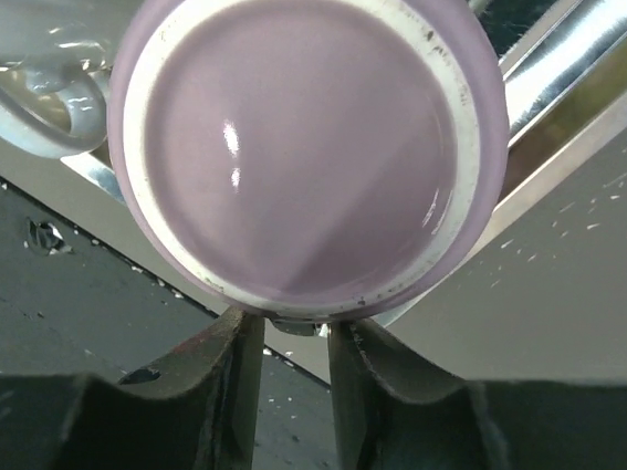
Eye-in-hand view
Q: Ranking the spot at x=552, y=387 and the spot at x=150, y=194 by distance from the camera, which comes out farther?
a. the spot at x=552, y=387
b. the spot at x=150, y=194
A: b
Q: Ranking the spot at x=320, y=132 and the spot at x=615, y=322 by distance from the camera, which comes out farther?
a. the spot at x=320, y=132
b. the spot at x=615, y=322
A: b
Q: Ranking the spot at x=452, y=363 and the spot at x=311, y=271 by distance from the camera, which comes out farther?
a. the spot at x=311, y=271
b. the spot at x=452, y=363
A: b
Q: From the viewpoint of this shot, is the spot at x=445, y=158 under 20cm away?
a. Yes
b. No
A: a
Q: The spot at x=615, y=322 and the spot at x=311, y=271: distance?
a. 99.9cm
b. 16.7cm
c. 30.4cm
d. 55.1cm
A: b
